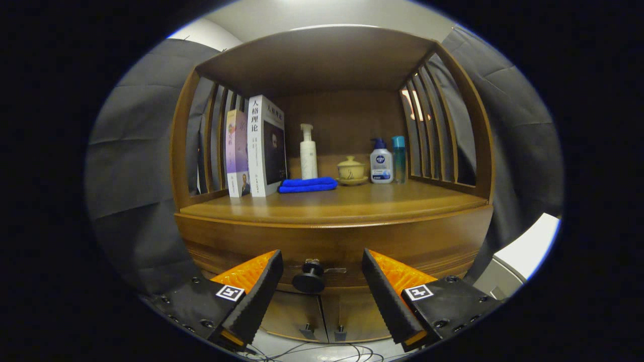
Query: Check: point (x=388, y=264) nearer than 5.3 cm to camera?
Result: nope
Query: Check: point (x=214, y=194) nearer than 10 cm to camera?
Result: nope
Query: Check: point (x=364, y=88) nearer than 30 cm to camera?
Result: nope
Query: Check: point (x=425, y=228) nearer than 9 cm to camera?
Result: nope
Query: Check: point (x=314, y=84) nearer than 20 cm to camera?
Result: nope
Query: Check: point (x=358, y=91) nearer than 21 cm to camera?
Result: nope
